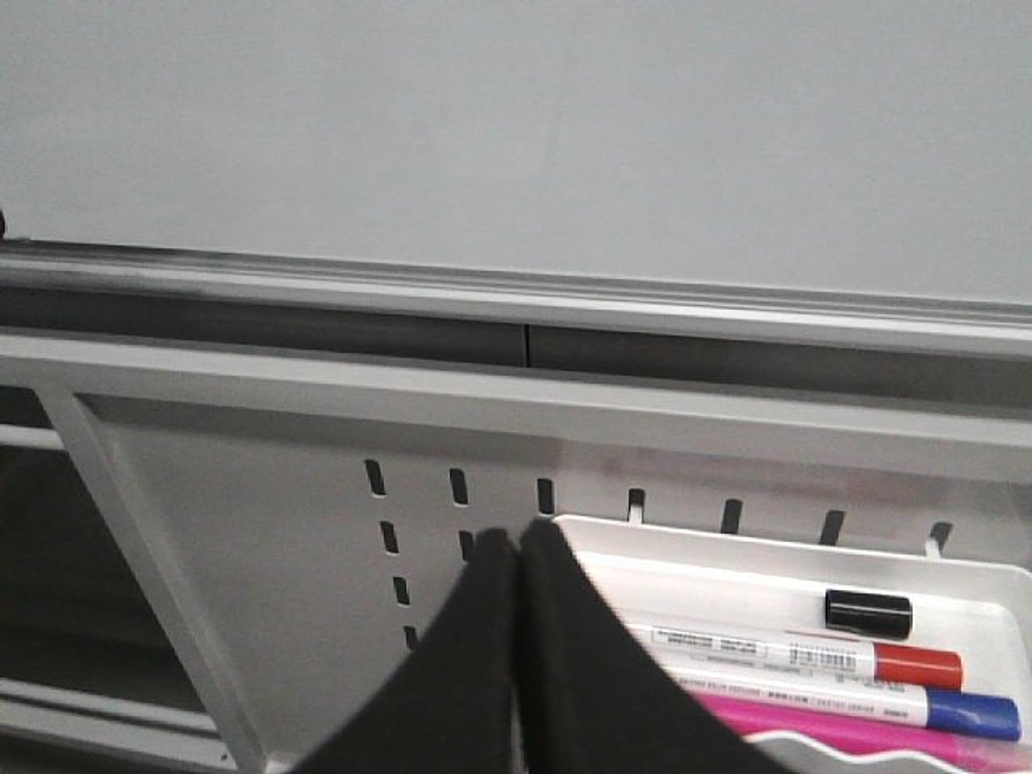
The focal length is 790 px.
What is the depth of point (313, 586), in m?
0.426
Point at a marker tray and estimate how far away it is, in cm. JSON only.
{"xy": [694, 545], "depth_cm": 34.7}
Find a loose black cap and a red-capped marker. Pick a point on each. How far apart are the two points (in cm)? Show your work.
Loose black cap: at (869, 611), depth: about 32.4 cm
Red-capped marker: at (807, 655), depth: about 31.4 cm
Gap across the image: about 3.2 cm
Depth gap = 32.4 - 31.4 = 1.0 cm
Total distance = sqrt(gap across the image^2 + depth gap^2) = sqrt(3.2^2 + 1.0^2) = 3.4 cm
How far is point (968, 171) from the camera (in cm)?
22.5
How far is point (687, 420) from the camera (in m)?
0.298
